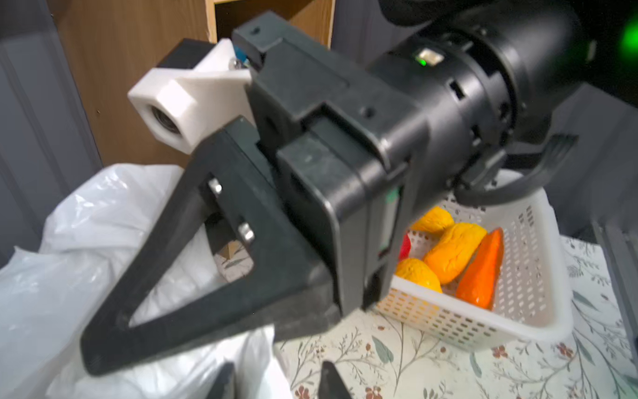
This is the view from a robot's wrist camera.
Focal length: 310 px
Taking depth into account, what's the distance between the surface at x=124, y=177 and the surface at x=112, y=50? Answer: 327mm
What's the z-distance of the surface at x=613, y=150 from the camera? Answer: 540mm
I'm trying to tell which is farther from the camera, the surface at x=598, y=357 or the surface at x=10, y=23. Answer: the surface at x=598, y=357
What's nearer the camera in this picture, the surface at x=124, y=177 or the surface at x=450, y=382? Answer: the surface at x=124, y=177
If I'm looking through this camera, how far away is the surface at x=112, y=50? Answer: 348mm
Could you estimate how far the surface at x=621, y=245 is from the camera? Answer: 566mm
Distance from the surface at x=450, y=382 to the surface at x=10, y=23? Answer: 637mm
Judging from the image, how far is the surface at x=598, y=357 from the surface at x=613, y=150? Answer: 296mm
